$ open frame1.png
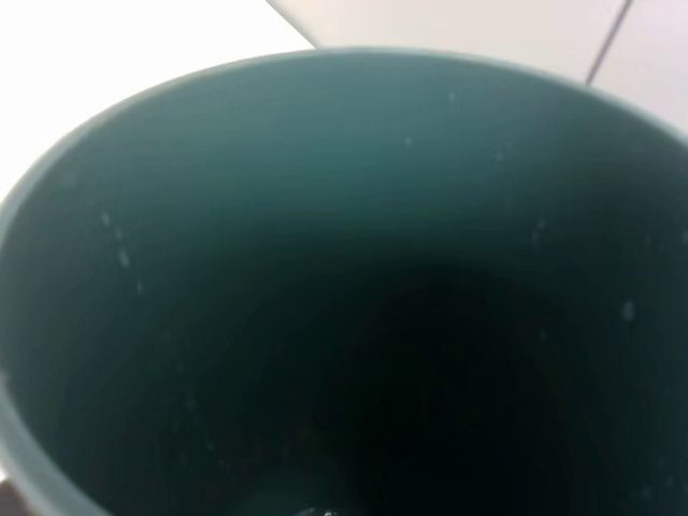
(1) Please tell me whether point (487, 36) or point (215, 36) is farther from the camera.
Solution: point (215, 36)
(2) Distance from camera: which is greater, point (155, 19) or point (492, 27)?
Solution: point (155, 19)
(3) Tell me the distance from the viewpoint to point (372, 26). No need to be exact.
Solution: 20 inches
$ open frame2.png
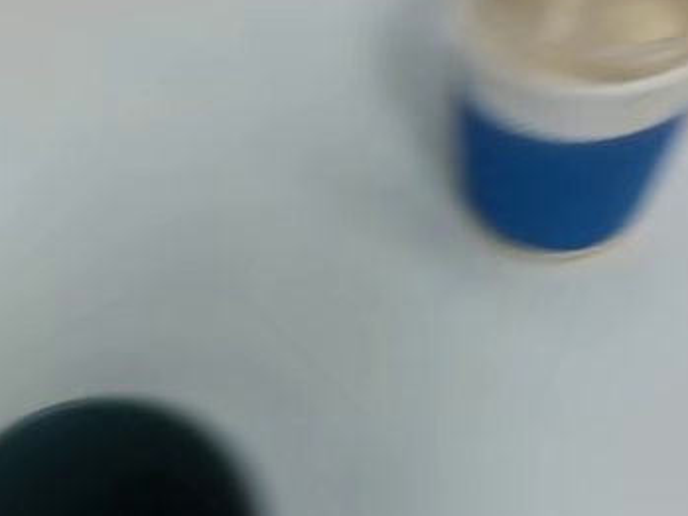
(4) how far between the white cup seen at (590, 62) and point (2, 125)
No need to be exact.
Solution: 8 inches
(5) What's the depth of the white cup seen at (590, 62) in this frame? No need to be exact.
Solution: 13 inches
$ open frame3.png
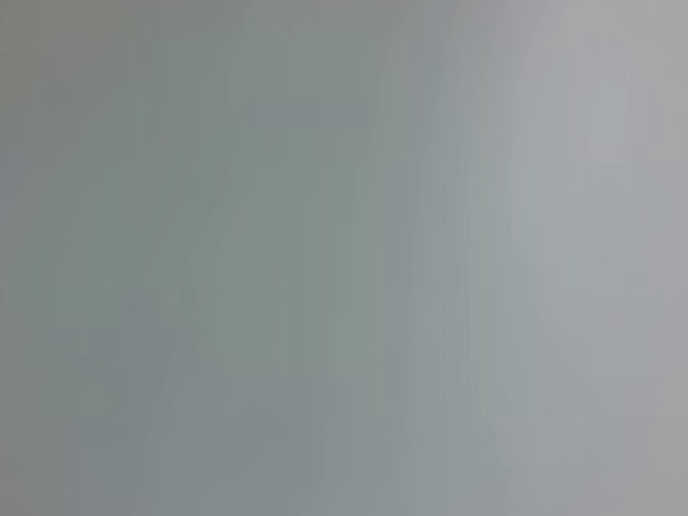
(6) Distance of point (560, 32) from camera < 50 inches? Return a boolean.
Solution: true
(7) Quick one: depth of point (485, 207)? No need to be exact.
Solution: 18 inches
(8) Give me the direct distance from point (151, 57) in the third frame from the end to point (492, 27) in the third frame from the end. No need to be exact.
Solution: 10 inches
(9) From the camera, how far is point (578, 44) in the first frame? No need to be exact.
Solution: 15 inches
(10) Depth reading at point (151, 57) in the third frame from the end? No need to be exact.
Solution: 20 inches
